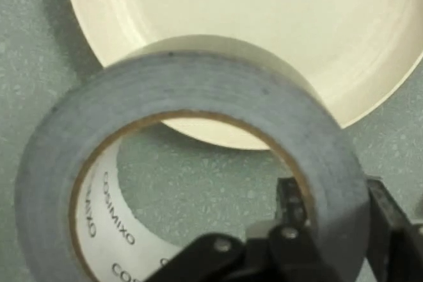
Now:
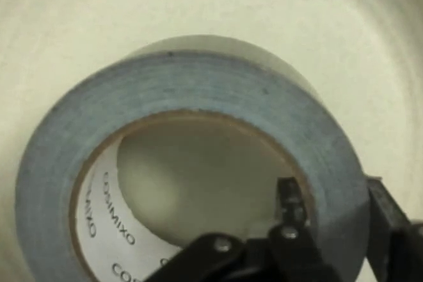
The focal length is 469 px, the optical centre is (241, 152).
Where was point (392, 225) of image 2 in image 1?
on the gripper
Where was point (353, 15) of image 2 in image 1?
out of view
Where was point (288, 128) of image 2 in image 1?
moved
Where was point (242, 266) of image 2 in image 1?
on the gripper
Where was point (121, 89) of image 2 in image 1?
moved
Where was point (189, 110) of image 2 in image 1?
moved
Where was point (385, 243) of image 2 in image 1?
on the gripper
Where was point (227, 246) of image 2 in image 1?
on the gripper
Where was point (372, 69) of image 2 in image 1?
out of view
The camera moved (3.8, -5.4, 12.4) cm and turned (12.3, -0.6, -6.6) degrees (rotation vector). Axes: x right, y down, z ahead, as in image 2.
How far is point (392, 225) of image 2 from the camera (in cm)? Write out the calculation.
Match in image 1: it moves with the camera, so can't triangulate
Depth by eye ≈ 13.3 cm
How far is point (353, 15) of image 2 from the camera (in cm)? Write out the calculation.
Match in image 1: out of view, so can't triangulate
Depth by eye ≈ 21.2 cm
